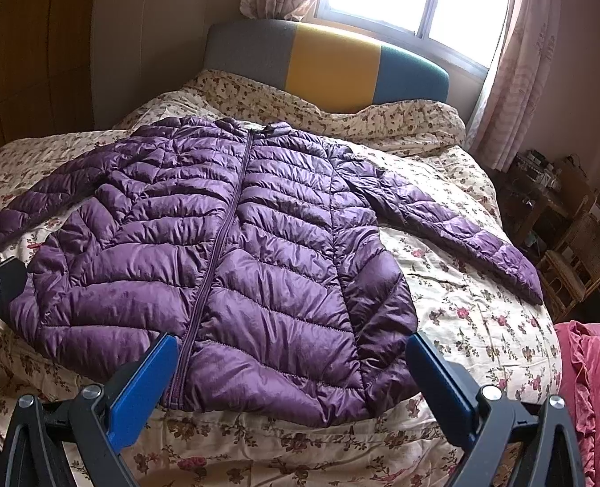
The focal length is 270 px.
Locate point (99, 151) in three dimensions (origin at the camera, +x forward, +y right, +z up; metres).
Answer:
(0.369, -0.350, 0.169)

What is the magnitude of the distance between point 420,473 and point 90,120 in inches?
84.84

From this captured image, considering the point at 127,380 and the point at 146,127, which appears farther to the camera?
the point at 146,127

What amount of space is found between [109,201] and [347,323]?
33.3cm

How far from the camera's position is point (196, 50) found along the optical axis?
113.3 centimetres

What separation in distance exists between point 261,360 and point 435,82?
134.8cm

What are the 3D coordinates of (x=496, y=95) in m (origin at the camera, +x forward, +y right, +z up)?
(0.998, 1.023, 0.784)

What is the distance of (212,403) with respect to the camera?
160 millimetres

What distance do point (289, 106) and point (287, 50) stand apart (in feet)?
0.862

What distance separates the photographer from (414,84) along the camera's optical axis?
1.011 metres

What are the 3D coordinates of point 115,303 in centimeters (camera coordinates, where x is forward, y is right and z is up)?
(19.2, -15.7, -4.9)

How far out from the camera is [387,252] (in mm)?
311

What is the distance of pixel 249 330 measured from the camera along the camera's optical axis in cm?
21.3

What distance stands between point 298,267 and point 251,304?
0.266ft

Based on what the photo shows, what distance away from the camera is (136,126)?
637 millimetres

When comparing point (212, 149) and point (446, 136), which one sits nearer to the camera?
point (212, 149)

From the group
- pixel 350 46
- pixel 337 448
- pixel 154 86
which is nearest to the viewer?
pixel 337 448

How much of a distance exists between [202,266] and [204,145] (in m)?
0.297

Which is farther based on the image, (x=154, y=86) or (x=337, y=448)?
(x=154, y=86)

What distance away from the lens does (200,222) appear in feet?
0.994

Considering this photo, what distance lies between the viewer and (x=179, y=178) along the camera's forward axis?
37.3 centimetres

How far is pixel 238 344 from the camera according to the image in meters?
0.200

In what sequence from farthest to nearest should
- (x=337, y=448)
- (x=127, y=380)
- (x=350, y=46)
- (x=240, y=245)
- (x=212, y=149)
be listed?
(x=350, y=46), (x=212, y=149), (x=240, y=245), (x=337, y=448), (x=127, y=380)
